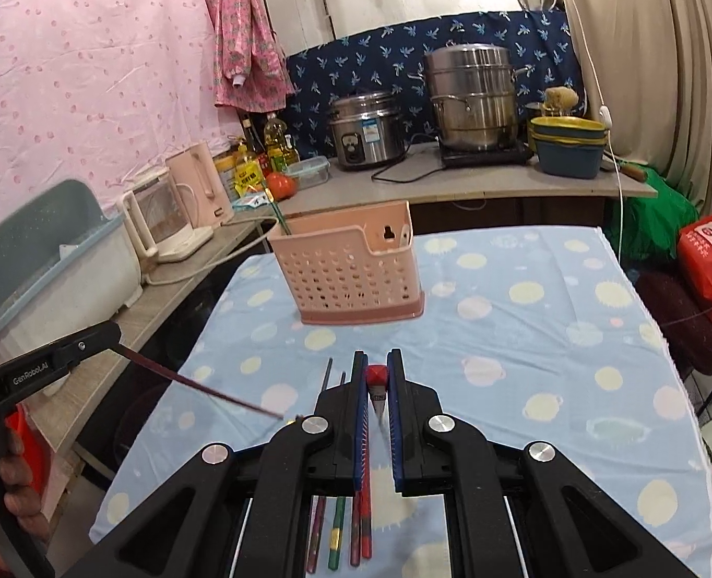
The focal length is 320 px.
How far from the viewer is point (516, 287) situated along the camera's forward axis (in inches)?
16.89

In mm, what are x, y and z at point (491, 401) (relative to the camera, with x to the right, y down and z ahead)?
(137, 116, 296)

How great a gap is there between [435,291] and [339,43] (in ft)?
3.74

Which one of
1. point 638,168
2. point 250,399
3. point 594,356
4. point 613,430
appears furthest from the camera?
point 638,168

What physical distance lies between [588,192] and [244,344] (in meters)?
0.81

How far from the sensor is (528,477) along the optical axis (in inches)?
2.25

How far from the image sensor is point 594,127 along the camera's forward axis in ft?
2.01

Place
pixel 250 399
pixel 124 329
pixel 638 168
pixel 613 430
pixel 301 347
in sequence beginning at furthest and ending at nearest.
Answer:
pixel 638 168 → pixel 124 329 → pixel 301 347 → pixel 250 399 → pixel 613 430

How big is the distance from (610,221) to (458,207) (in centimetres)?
48.3

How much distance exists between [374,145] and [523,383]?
905mm

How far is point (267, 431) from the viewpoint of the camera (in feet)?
1.11

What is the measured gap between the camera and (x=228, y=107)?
1.13 metres

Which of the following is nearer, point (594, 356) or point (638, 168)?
point (594, 356)

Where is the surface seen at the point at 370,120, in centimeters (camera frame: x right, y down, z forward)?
(3.9, -54.2, 94.1)

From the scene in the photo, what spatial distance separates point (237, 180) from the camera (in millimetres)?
1033

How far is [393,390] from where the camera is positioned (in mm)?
97

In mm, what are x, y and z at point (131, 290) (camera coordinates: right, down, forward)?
(-480, 6, 571)

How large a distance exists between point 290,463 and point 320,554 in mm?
238

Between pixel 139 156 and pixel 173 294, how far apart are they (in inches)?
22.87

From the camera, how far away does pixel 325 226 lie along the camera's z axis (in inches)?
17.73

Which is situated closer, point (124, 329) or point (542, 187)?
point (124, 329)

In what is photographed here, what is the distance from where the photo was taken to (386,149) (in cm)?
101.0

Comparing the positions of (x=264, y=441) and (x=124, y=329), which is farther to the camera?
(x=124, y=329)
